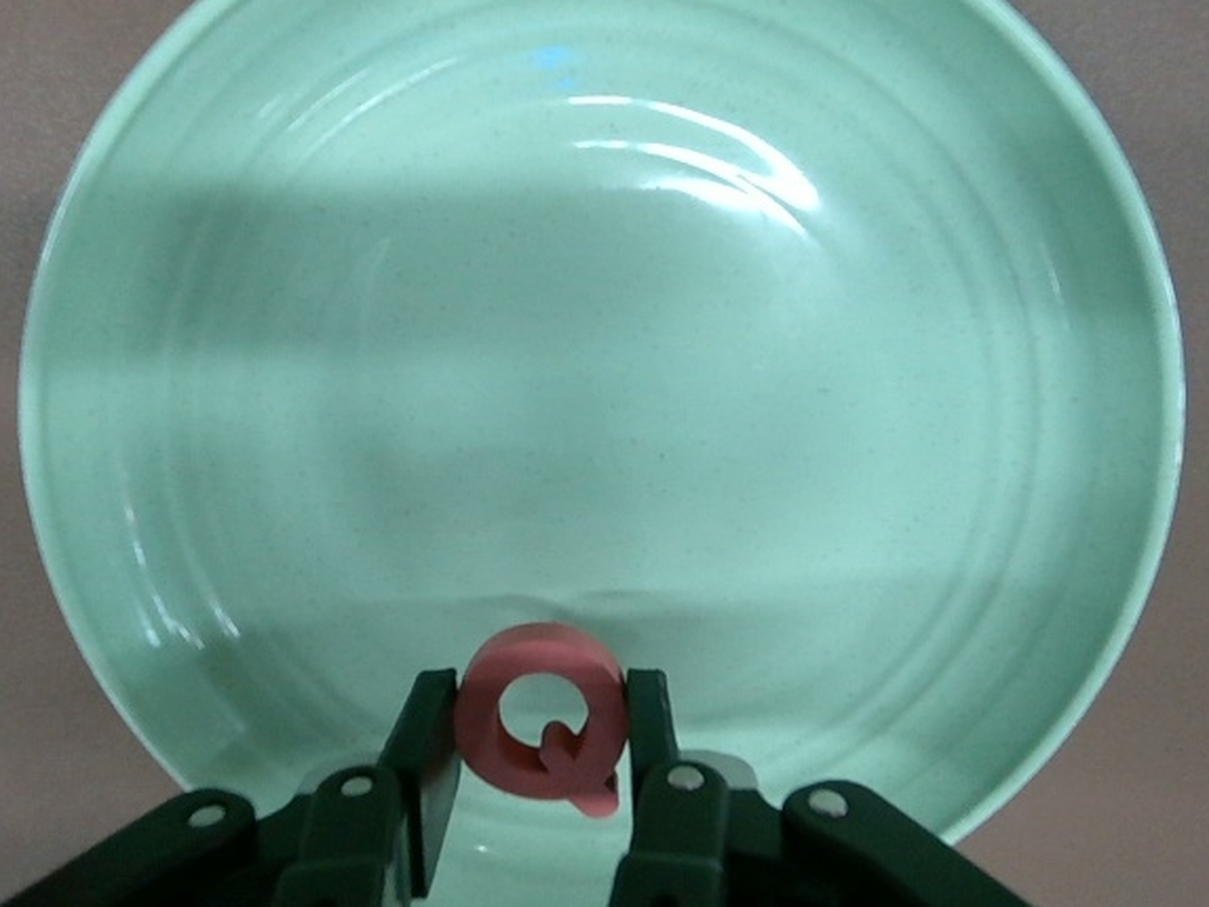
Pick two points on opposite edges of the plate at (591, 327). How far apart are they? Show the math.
True size ≈ 18.9 cm
Opposite edges: (26, 334), (1181, 388)
Size in pixels = √((1181 − 26)² + (388 − 334)²) = 1156 px
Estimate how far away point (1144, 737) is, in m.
0.179
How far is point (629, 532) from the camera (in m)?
0.165
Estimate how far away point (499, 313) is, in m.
0.154
